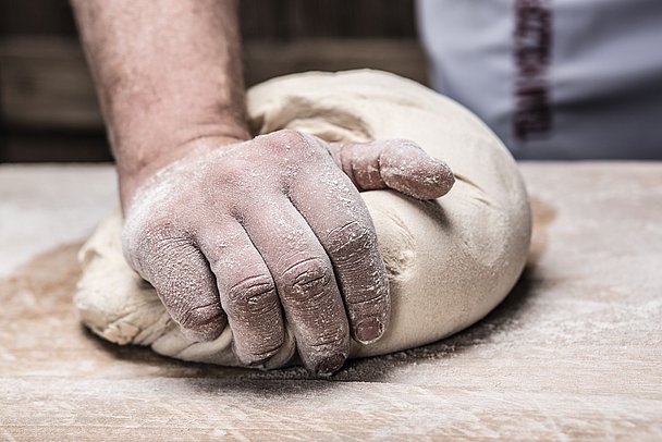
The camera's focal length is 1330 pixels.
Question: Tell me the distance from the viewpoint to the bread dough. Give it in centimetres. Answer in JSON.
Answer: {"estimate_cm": 74.1}

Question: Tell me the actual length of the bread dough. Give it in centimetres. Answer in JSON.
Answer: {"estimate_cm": 27.0}

